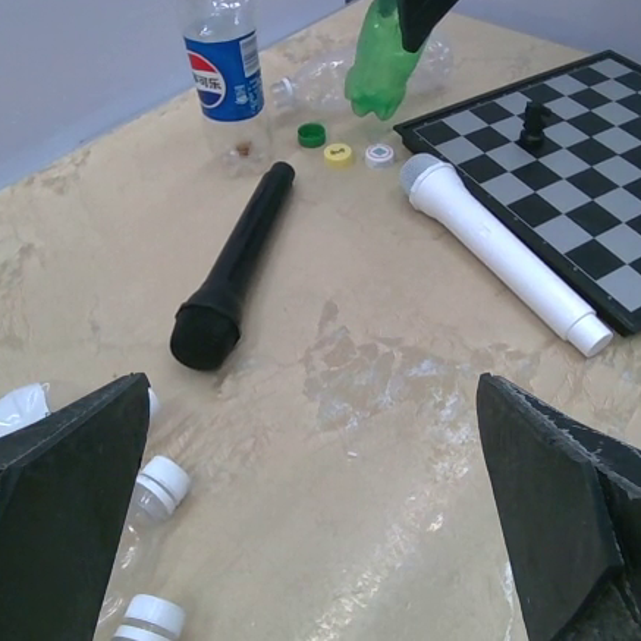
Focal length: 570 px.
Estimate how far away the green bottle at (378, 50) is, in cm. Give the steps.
True span ≈ 5.7 cm
Endpoints: (358, 44), (416, 63)
Span in pixels = √((416 − 358)² + (63 − 44)²) = 61 px
Depth = focal length × true span ÷ span in pixels = 570 × 5.7 ÷ 61 = 53.3 cm
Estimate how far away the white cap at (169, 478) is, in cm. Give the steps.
True span ≈ 2.0 cm
Endpoints: (154, 494), (180, 468)
Span in pixels = √((180 − 154)² + (494 − 468)²) = 37 px
Depth = focal length × true span ÷ span in pixels = 570 × 2.0 ÷ 37 = 30.8 cm
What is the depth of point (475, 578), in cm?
32.5
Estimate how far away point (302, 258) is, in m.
0.500
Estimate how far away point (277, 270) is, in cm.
49.2
